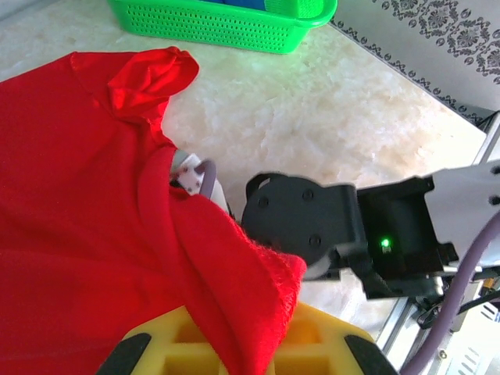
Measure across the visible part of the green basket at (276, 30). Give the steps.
Real size ≈ 30.4 cm
Edge pixels: (122, 26), (316, 26)
Apparent size = 316 - 122 = 194 px
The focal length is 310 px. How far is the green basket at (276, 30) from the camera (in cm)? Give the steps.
Distance = focal length × real size / apparent size = 310 × 30.4 / 194 = 48.6 cm
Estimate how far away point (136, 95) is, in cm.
43.8
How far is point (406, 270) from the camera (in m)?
0.204
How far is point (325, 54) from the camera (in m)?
0.553
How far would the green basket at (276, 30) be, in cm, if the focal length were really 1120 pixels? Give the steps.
Distance = focal length × real size / apparent size = 1120 × 30.4 / 194 = 175.5 cm
